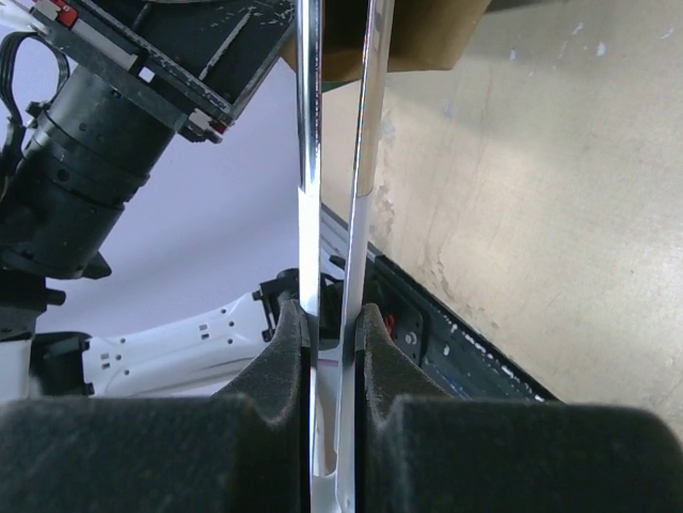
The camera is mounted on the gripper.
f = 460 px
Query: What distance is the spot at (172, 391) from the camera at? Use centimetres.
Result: 48.9
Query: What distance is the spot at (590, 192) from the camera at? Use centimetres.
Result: 28.0
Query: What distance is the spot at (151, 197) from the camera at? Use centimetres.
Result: 69.7
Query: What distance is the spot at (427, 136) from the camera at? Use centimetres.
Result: 43.6
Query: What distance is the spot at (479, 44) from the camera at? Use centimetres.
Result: 34.9
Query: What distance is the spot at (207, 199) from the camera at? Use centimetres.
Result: 73.2
